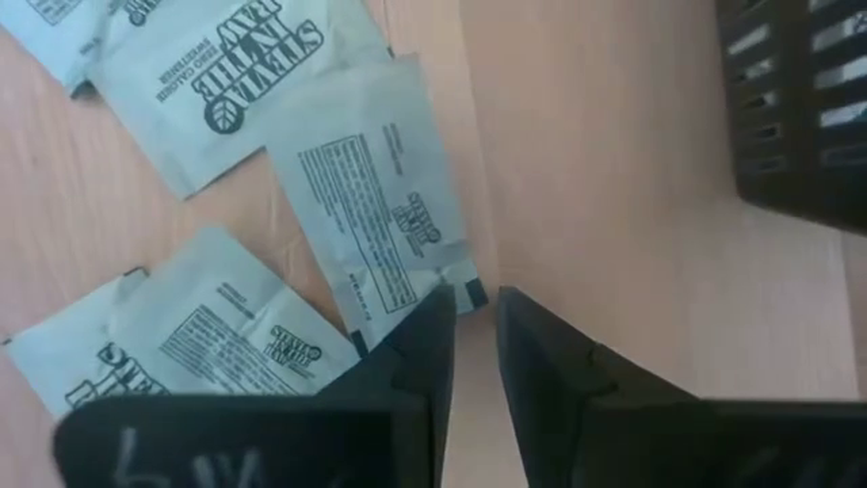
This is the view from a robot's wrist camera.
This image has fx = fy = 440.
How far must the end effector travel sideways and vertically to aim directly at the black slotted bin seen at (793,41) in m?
0.060 metres right, 0.064 metres up
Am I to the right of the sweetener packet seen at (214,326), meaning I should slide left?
yes
